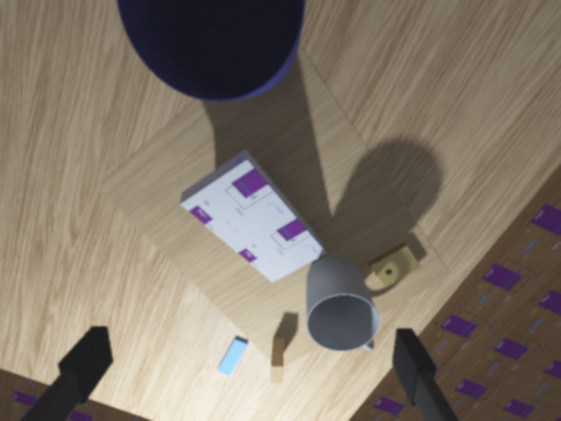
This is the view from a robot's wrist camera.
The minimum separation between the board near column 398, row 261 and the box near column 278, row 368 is 194 mm.
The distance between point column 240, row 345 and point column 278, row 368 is 88 mm.
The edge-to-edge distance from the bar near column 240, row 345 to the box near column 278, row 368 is 43 mm.
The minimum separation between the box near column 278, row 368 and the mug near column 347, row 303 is 98 mm.
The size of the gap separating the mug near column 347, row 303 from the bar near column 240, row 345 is 150 mm.
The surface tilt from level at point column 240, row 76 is 0°.
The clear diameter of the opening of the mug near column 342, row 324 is 90 mm.
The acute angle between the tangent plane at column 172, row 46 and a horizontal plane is 89°.
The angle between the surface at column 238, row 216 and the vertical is 69°.
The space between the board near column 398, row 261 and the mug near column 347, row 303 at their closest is 17 mm.
